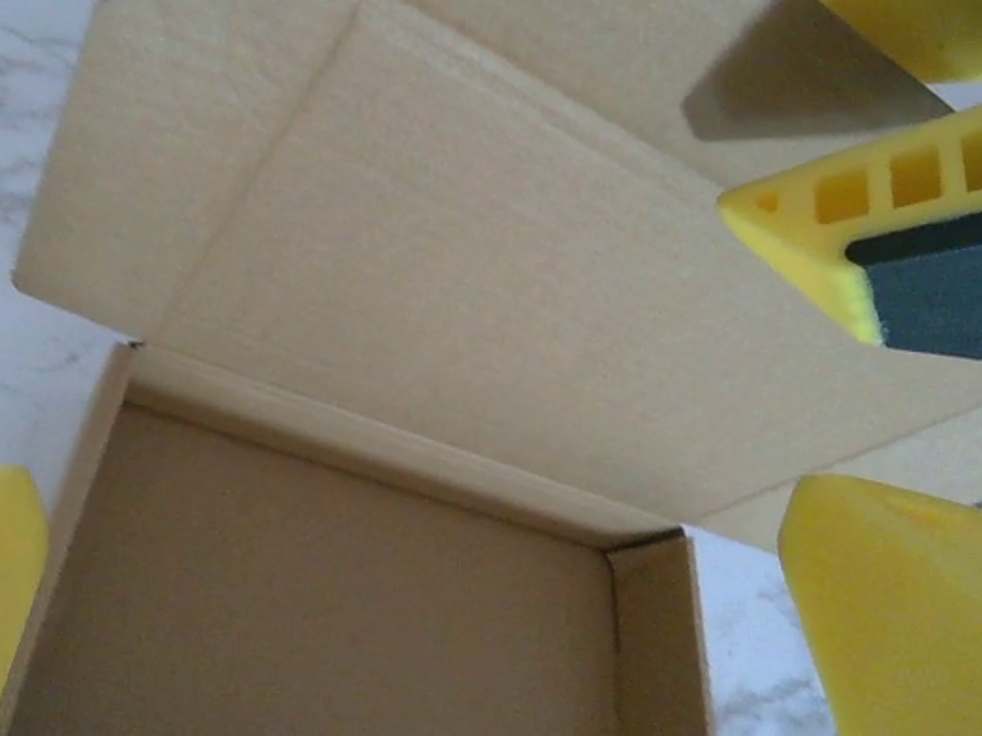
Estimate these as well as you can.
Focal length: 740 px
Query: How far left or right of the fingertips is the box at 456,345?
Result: Right 1.3 cm.
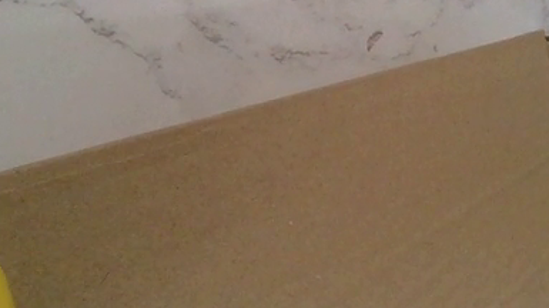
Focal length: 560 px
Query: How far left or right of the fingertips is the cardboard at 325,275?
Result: Right 1.0 cm.
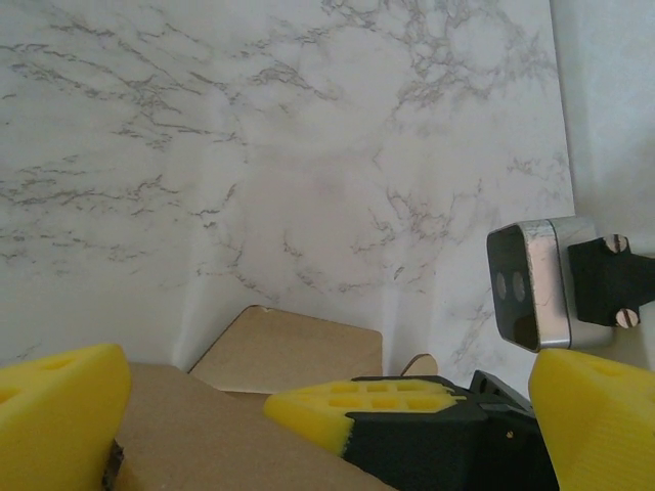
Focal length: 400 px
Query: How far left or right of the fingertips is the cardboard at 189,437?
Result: Left 3.6 cm.
